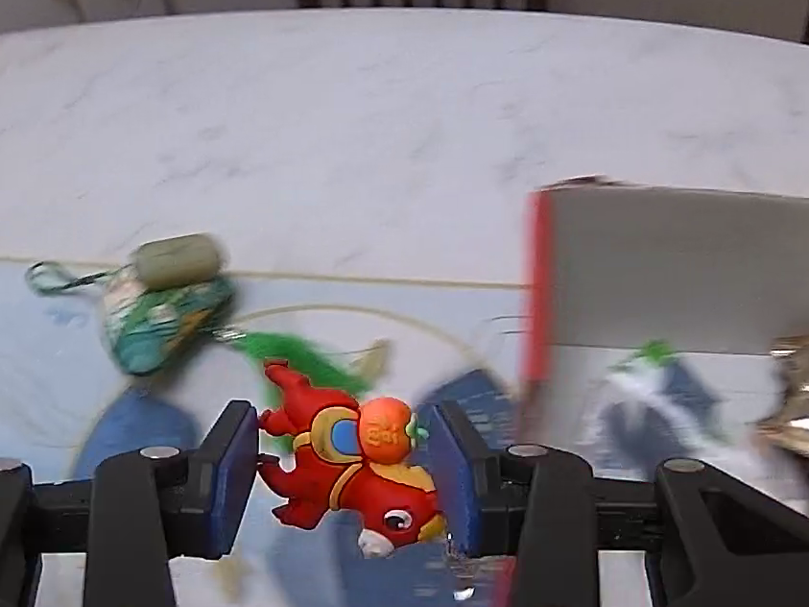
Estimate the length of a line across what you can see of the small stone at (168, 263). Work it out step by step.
Physical size ≈ 5.0 cm
Opposite edges: (131, 271), (224, 253)
Size in the image = √((224 - 131)² + (271 - 253)²) = 95 px
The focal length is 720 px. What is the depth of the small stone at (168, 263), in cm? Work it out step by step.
Distance from the camera = focal length × physical size / size in the image = 720 × 5.0 / 95 = 37.9 cm
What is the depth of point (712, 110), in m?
0.463
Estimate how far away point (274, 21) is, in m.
0.614
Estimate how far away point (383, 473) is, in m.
0.138
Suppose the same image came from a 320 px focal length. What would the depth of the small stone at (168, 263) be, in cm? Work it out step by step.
Distance from the camera = focal length × physical size / size in the image = 320 × 5.0 / 95 = 16.8 cm
